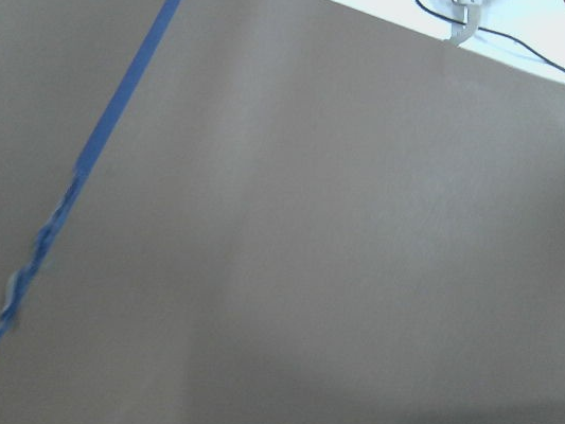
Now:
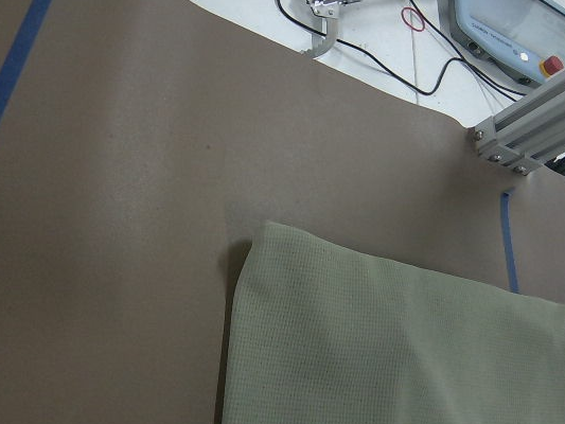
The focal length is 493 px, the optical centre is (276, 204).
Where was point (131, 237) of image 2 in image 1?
[233, 208]
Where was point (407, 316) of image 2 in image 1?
[536, 316]
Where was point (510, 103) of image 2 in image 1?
out of view
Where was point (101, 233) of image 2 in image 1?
[205, 203]
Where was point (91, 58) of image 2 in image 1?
[211, 48]
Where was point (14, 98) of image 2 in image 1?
[142, 84]
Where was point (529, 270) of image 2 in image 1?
out of view
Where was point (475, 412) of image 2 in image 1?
out of view
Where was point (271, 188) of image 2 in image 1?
[380, 169]
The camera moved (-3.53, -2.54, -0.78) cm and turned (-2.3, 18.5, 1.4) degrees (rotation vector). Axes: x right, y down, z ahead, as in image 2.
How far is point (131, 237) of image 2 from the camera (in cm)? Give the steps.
In image 1: (233, 208)
Lens distortion: small
With the camera's turn undone = (233, 208) rotated by (2.3, -18.5, -1.4) degrees = (62, 191)
Shift in x = 62 - 131 = -69 px
Pixels from centre = 62 - 276 = -214 px
Depth = (focal length · move right - pixels from centre · move ahead) / shift = (493 · (-3.53) - (-214) · (-0.78)) / (-69) = (-1740.29 - 166.92) / (-69) = -1907.21 / (-69) = 27.6 cm
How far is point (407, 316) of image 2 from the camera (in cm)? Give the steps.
In image 1: (536, 316)
Lens distortion: small
With the camera's turn undone = (536, 316) rotated by (2.3, -18.5, -1.4) degrees = (358, 281)
Shift in x = 358 - 407 = -49 px
Pixels from centre = 358 - 276 = 82 px
Depth = (focal length · move right - pixels from centre · move ahead) / shift = (493 · (-3.53) - 82 · (-0.78)) / (-49) = (-1740.29 - (-63.96)) / (-49) = -1676.33 / (-49) = 34.2 cm
